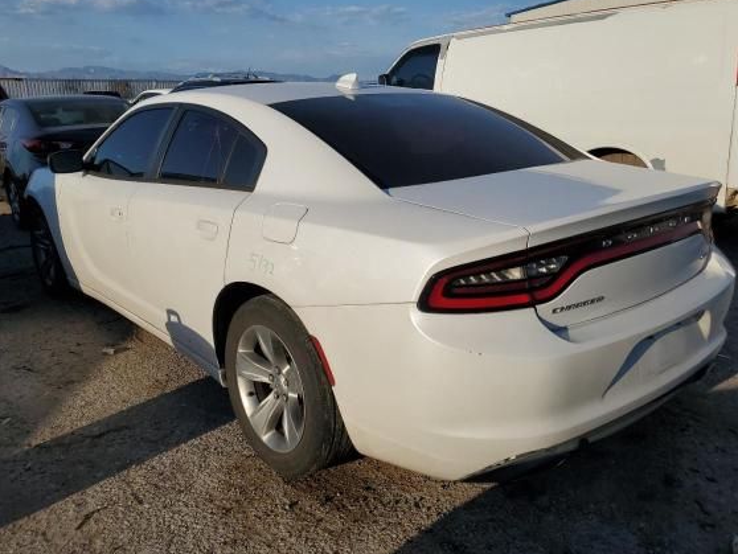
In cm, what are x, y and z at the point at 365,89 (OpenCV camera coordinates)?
(-2, -99, 345)

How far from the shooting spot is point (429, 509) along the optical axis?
2453 millimetres

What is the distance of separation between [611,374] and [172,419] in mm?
2093

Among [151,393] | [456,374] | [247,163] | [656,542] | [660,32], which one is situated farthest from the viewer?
[660,32]

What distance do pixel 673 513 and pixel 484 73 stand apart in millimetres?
5736

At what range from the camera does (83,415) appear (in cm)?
325

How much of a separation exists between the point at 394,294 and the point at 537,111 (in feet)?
17.1

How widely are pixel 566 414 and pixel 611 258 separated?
52 cm

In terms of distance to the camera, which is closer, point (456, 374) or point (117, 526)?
point (456, 374)

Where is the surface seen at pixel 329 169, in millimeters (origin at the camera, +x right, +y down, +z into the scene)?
(-150, -412, 2507)

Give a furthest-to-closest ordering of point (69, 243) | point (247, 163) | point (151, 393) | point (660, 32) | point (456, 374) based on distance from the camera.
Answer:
point (660, 32) > point (69, 243) > point (151, 393) > point (247, 163) > point (456, 374)

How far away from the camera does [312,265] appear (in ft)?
7.30

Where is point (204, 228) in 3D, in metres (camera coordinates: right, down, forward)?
(-0.71, -0.21, 2.81)

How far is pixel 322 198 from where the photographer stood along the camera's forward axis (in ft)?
7.94

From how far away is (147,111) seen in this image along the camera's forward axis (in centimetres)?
371

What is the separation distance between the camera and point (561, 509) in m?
2.42

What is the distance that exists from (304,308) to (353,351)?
0.87 ft

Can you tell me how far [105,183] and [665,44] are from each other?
4.55 metres

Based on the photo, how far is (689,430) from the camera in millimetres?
2920

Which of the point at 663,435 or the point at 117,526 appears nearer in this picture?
the point at 117,526

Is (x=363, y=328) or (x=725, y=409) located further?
(x=725, y=409)

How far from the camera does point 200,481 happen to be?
2.66 metres

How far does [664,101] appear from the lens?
18.1ft
